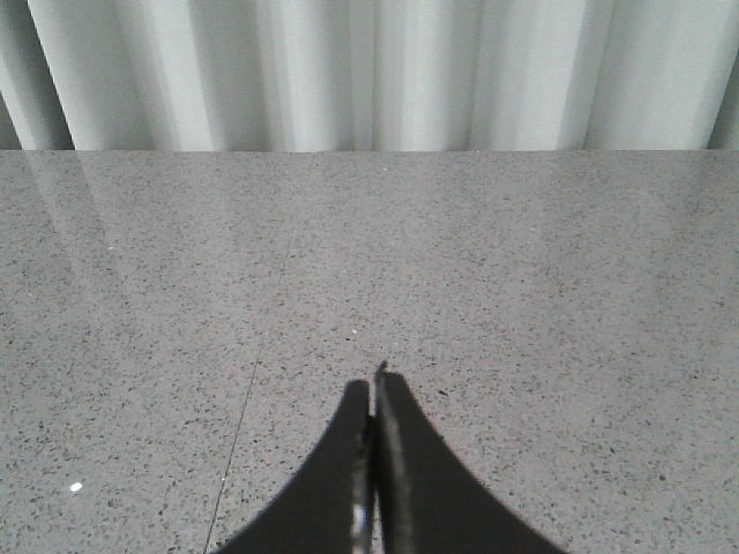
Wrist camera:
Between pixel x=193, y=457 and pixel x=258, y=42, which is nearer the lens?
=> pixel x=193, y=457
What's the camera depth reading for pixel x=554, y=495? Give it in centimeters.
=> 30.2cm
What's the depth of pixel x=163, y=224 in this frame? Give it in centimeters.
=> 53.2cm
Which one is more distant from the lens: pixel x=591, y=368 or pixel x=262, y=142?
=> pixel x=262, y=142
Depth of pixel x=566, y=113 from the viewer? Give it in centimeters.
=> 63.5cm
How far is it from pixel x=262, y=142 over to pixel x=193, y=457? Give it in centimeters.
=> 45.1cm
